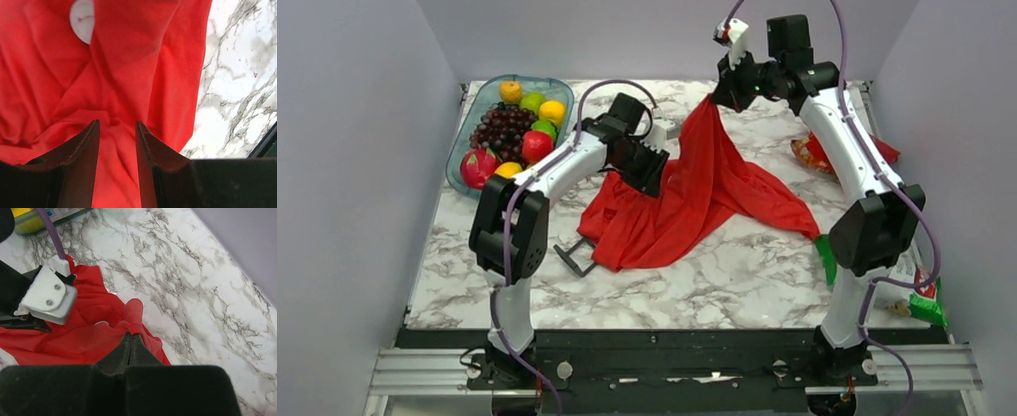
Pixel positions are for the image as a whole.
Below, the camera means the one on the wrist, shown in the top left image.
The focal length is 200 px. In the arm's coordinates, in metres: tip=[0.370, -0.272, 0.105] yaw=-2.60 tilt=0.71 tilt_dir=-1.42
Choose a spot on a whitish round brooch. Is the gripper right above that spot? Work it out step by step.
Whitish round brooch: at (82, 19)
Spot straight below the gripper: (102, 106)
Gap right in the picture ≈ -0.016 m
Gap up in the picture ≈ 0.084 m
Picture right, in the arm's axes = (cos(yaw), sin(yaw)) = (cos(-2.60), sin(-2.60)) = (-0.857, -0.516)
Picture up, in the arm's axes = (-sin(yaw), cos(yaw)) = (0.516, -0.857)
Move = gap right * picture right + gap up * picture up = -0.016 * (-0.857, -0.516) + 0.084 * (0.516, -0.857) = (0.057, -0.064) m
Goal = tip + move = (0.370, -0.272) + (0.057, -0.064) = (0.427, -0.336) m
Length of the move = sqrt(0.057^2 + (-0.064)^2) = 0.086 m
Lined up (within 0.02 m)? 0.086 >= 0.02, so no
